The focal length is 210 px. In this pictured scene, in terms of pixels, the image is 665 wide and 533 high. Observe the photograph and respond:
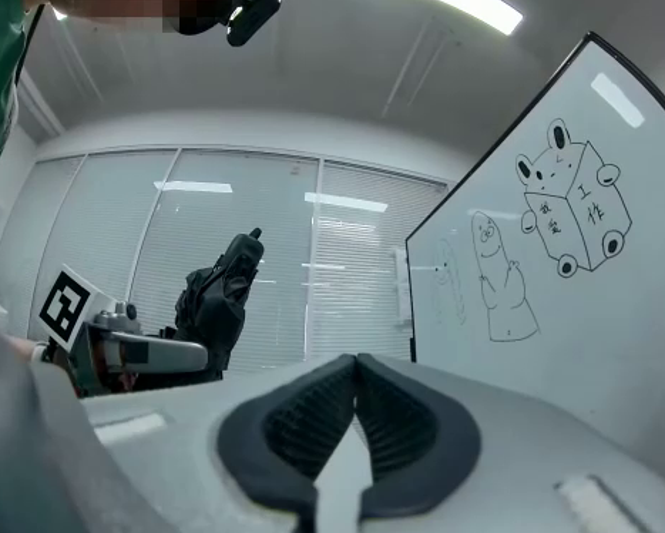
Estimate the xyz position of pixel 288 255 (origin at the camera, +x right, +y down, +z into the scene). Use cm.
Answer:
(-26.3, -6.2, 127.2)

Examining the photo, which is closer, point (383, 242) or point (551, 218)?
point (551, 218)

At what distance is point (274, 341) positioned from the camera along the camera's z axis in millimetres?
1130

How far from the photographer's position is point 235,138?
147.7cm

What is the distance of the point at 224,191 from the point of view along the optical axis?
1.330 m

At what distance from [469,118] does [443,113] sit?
361 mm

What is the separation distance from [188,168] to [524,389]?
6.826 ft

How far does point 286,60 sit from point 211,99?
837 millimetres

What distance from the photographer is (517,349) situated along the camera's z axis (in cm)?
43.7

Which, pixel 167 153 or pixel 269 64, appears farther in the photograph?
pixel 269 64

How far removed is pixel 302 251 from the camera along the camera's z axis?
129.2 cm

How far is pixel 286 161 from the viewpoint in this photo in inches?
57.73

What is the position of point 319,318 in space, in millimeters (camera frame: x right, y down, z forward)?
(-74, 291, 1197)

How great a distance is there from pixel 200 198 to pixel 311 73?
1.699 metres

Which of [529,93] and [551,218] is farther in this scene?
[529,93]

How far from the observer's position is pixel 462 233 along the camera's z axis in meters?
0.711

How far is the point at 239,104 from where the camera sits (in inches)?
62.86

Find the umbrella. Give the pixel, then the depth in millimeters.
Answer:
[221, 290], 202 millimeters
